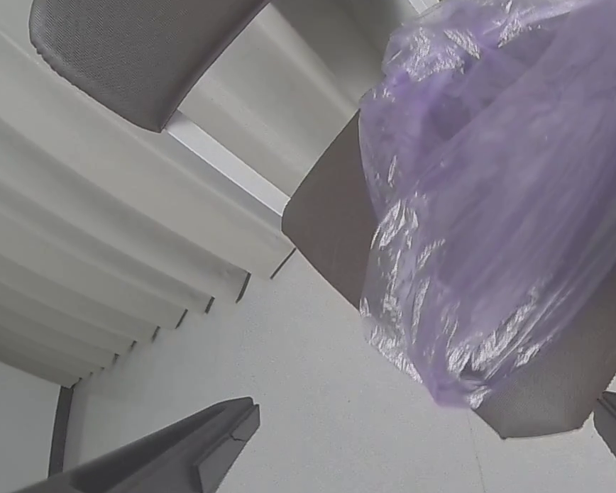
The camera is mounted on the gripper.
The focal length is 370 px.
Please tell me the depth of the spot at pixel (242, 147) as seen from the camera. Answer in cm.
About 81.2 cm from the camera.
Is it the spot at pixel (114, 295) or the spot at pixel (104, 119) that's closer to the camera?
The spot at pixel (104, 119), by the look of it.
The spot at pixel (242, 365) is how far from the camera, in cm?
Its depth is about 111.6 cm.
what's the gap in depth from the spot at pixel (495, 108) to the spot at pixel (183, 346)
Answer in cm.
The spot at pixel (183, 346) is 120.8 cm farther back.
